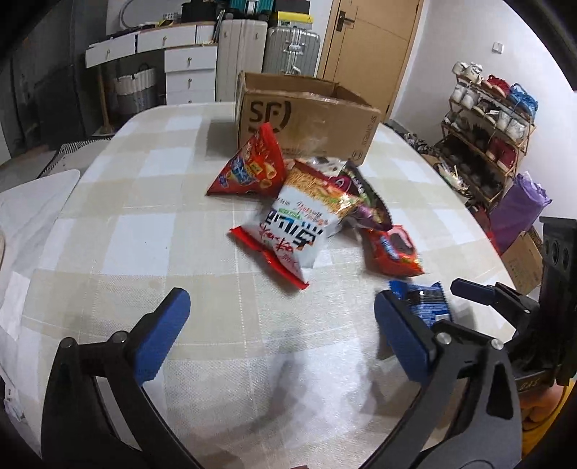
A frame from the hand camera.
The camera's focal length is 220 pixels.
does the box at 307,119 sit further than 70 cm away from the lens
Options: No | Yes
No
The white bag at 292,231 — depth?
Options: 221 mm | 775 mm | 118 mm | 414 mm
221 mm
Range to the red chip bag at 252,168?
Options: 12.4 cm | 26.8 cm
26.8 cm
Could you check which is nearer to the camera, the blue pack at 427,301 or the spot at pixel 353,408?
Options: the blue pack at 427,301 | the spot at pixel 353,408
the spot at pixel 353,408
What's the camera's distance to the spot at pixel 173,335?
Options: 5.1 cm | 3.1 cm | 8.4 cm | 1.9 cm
8.4 cm
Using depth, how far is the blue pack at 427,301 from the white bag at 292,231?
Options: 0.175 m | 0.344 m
0.175 m
